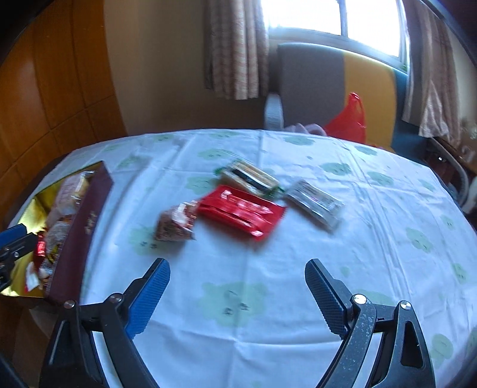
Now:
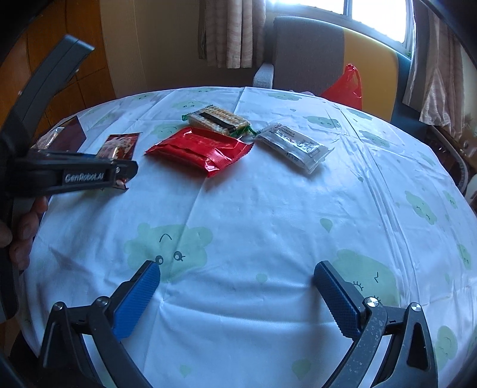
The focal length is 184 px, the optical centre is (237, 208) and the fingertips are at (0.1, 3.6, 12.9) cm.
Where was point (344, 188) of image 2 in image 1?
[357, 237]
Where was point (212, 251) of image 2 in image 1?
[268, 301]
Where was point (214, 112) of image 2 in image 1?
[245, 169]
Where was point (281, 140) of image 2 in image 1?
[306, 199]
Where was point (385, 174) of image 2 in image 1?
[389, 216]
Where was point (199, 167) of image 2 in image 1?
[246, 231]
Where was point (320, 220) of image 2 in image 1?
[340, 269]
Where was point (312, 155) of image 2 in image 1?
[332, 212]
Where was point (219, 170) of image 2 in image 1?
[263, 234]
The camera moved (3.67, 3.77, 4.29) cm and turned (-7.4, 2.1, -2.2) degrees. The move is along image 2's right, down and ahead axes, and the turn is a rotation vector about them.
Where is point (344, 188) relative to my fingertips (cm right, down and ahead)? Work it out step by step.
Match in image 1: (357, 237)
Lens distortion: too large to triangulate
Depth ≈ 16.1 cm
Right of the camera ≈ 10.8 cm
Down from the camera ≈ -2.0 cm
From the fingertips = (right, down, depth) − fingertips = (10.8, -2.0, 16.1) − (0.1, 3.6, 12.9) = (10.7, -5.6, 3.2) cm
Is that point where the fingertips would close? no
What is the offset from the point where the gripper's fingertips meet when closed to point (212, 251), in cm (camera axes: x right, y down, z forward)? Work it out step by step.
Match in image 1: (268, 301)
Lens distortion: too large to triangulate
Depth ≈ 12.0 cm
Right of the camera = (x − centre x) × depth / focal length = (212 − 237) × 12.0 / 184 = -1.6 cm
Down from the camera = (y − centre y) × depth / focal length = (251 − 208) × 12.0 / 184 = 2.8 cm
From the fingertips = (right, down, depth) − fingertips = (-1.6, 2.8, 12.0) − (0.1, 3.6, 12.9) = (-1.7, -0.8, -0.9) cm
Is that point where the fingertips would close? yes
